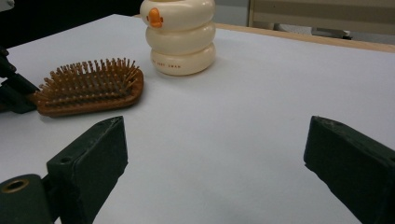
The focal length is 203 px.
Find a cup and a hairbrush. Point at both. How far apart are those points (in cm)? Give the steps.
Cup: at (180, 35), depth ≈ 26.2 cm
Hairbrush: at (88, 86), depth ≈ 24.9 cm
Gap in the image plane ≈ 13.2 cm
Depth gap = 26.2 − 24.9 = 1.3 cm
Total distance = √(gap in the image plane² + depth gap²) = √(13.2² + 1.3²) = 13.3 cm
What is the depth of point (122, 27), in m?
0.522
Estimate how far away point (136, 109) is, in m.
0.248
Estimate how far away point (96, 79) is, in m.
0.256
